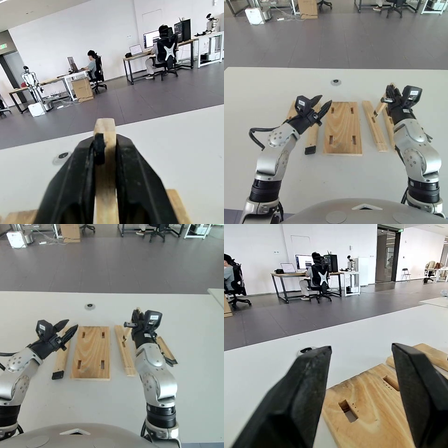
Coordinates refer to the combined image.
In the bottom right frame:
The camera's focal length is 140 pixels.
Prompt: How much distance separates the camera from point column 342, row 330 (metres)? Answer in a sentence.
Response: Point column 342, row 330 sits 0.500 metres from the camera.

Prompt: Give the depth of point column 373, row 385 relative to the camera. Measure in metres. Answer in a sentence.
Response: Point column 373, row 385 appears at a camera distance of 0.214 metres.

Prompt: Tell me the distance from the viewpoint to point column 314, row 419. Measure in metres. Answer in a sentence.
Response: Looking through the camera, point column 314, row 419 is about 0.070 metres away.

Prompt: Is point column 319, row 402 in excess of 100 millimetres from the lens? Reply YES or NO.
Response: NO.

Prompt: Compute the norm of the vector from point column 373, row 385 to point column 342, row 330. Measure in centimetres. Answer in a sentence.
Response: The vector from point column 373, row 385 to point column 342, row 330 has a length of 30.4 centimetres.

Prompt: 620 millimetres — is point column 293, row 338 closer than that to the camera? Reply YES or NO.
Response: YES.

